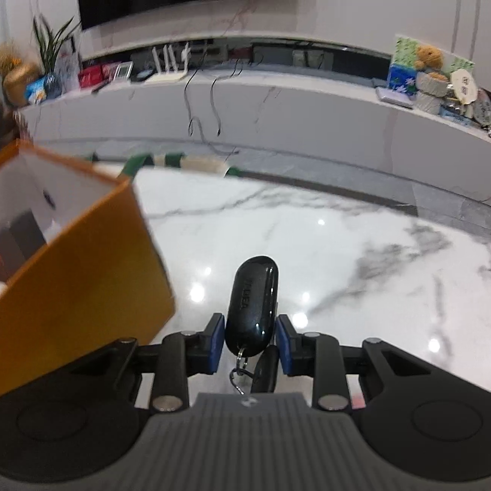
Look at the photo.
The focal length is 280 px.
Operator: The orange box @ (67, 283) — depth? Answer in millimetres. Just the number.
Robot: 111
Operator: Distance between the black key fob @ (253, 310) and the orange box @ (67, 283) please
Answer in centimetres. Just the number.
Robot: 9.0
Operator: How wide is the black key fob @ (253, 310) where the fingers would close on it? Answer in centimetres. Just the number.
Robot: 2.4
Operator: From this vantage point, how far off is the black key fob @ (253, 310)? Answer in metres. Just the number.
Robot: 0.135
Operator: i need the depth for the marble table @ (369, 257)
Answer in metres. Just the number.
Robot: 0.246
